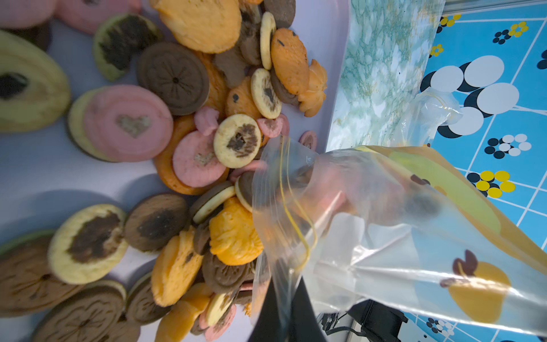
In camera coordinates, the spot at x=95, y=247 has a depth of 3.4 in.
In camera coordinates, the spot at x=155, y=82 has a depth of 3.4 in.
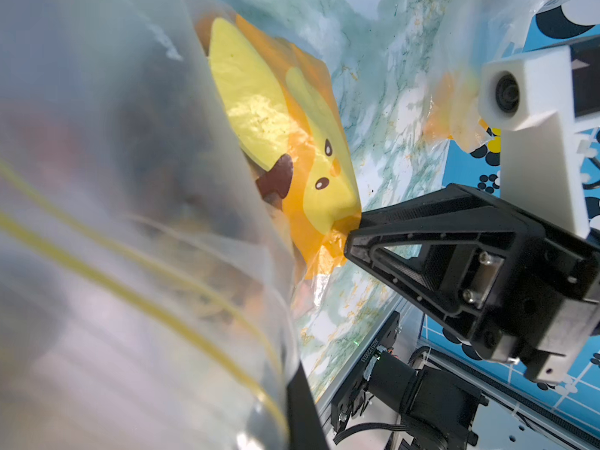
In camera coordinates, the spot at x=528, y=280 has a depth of 5.9 in.
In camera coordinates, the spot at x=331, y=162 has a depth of 5.6 in.
